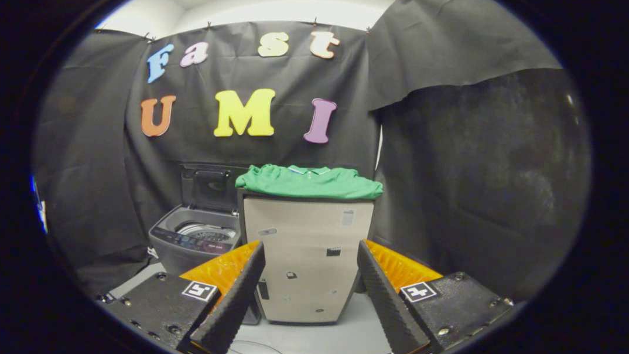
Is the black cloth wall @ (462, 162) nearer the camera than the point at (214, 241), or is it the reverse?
the black cloth wall @ (462, 162)

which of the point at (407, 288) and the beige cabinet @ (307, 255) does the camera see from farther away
the beige cabinet @ (307, 255)

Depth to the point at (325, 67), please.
978 mm

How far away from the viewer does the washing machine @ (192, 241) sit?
524 mm

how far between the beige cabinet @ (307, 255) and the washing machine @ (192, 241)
405 mm

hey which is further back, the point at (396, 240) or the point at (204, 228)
the point at (396, 240)

